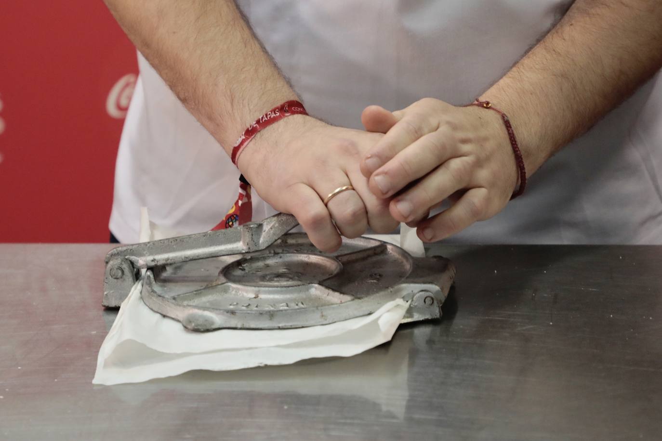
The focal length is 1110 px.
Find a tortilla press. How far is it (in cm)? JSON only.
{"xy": [274, 279], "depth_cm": 74.1}
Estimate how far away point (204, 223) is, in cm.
101.5
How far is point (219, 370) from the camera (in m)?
0.65
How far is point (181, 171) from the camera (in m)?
1.01
